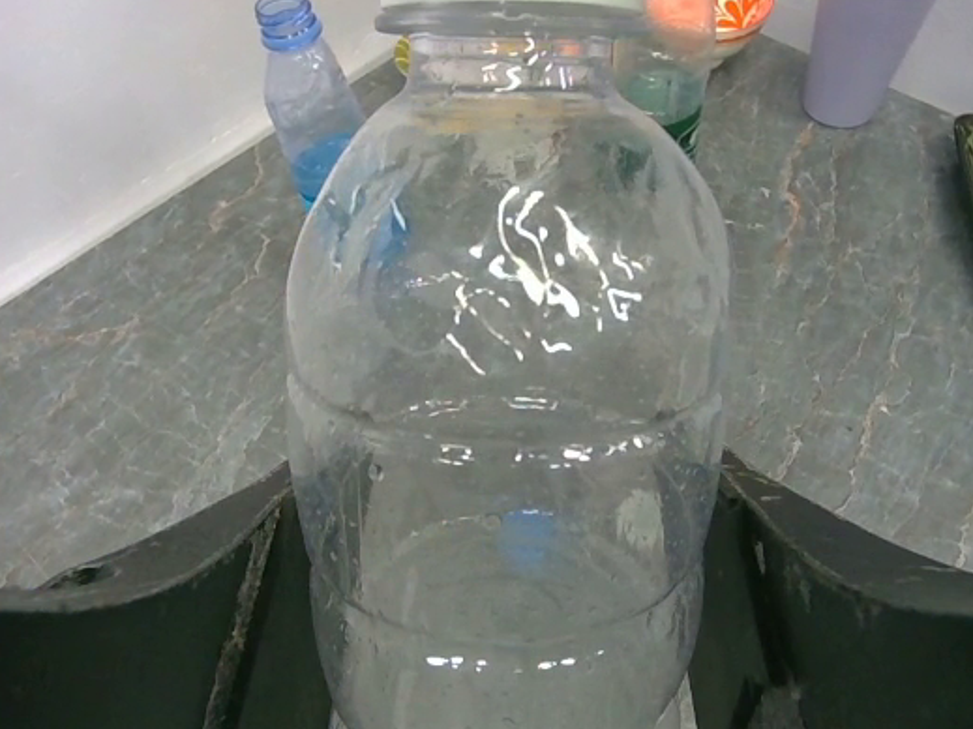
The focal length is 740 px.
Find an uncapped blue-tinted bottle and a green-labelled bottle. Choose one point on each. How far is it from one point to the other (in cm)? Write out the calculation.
Uncapped blue-tinted bottle: pixel (306, 89), depth ≈ 41.3 cm
Green-labelled bottle: pixel (673, 34), depth ≈ 45.1 cm
Gap in the image plane ≈ 22.0 cm
Depth gap = 45.1 - 41.3 = 3.8 cm
Straight-line distance = sqrt(gap in the image plane^2 + depth gap^2) = sqrt(22.0^2 + 3.8^2) = 22.3 cm
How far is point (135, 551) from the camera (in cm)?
8.5
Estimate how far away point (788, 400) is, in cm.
48.2
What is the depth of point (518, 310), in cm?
7.5
